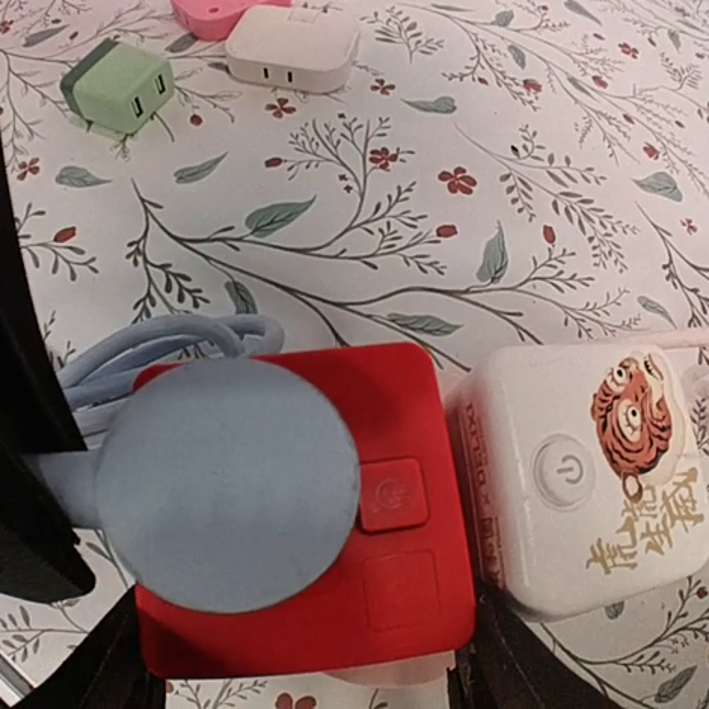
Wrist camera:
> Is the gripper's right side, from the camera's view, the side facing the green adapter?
no
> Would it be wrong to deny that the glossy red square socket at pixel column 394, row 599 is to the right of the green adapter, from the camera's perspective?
yes
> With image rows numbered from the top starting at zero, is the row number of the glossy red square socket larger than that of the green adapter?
yes
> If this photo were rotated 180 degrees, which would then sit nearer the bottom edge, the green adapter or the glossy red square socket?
the green adapter
